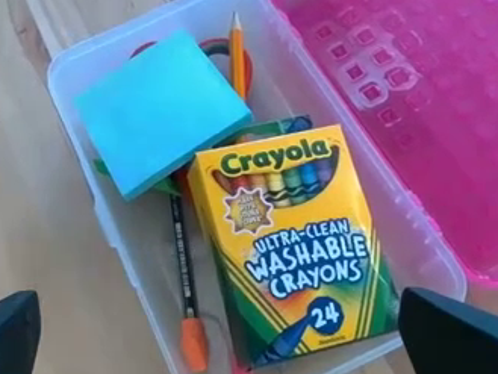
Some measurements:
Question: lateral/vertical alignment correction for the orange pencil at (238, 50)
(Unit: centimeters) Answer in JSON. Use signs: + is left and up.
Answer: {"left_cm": -2.2, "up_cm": 5.1}

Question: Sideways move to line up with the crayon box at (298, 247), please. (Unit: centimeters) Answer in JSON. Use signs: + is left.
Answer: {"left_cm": -4.1}

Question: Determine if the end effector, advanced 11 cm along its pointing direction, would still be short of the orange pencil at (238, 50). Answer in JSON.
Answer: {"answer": true}

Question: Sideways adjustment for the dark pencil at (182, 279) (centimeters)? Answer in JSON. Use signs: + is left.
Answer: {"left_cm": 0.9}

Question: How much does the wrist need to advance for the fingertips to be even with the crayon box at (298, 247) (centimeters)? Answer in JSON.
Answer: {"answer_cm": 10.0}

